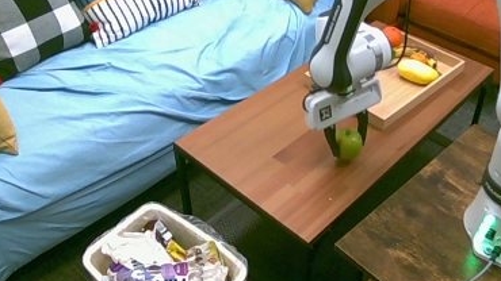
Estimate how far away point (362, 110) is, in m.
1.254
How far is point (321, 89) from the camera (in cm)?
118.5
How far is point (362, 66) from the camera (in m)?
1.041
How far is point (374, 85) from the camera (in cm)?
124.1
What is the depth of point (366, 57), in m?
1.046
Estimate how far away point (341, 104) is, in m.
1.210
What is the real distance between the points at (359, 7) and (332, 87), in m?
0.176
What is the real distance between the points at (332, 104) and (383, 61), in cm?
17.5
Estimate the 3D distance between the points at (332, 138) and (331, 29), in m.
0.326
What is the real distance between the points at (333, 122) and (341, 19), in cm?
31.2
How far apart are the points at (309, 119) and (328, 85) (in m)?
0.166
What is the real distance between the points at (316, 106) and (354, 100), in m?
0.103
